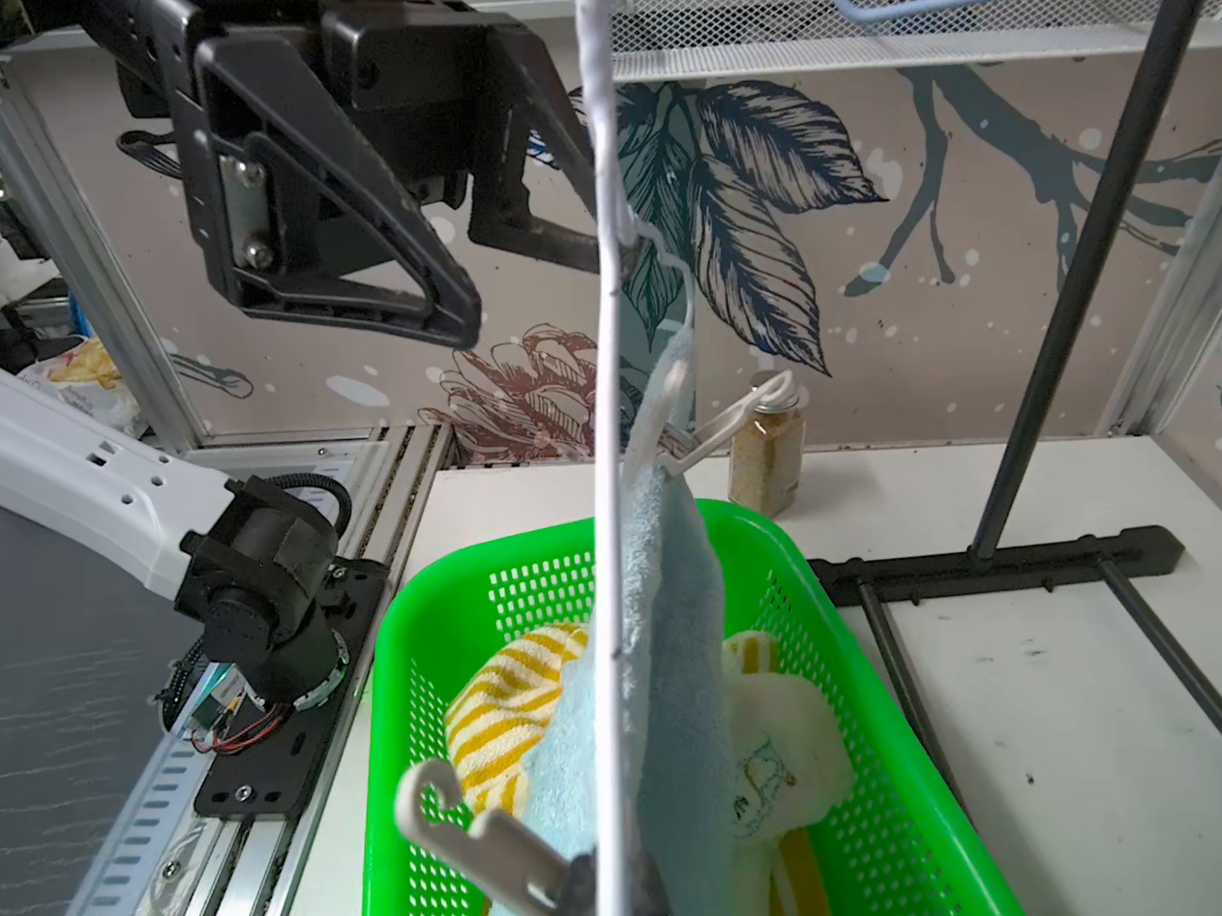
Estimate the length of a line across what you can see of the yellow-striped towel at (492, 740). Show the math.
Actual span ≈ 11.0 cm
Endpoints: (469, 804), (534, 631)
Span in pixels = √((534 − 469)² + (804 − 631)²) = 185 px
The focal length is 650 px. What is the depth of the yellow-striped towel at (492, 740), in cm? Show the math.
Depth = focal length × actual span ÷ span in pixels = 650 × 11.0 ÷ 185 = 38.6 cm
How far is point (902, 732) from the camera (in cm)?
32.2
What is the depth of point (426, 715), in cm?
39.4
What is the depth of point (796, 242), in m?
0.603
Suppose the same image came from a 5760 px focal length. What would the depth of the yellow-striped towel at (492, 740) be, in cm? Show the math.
Depth = focal length × actual span ÷ span in pixels = 5760 × 11.0 ÷ 185 = 342.5 cm
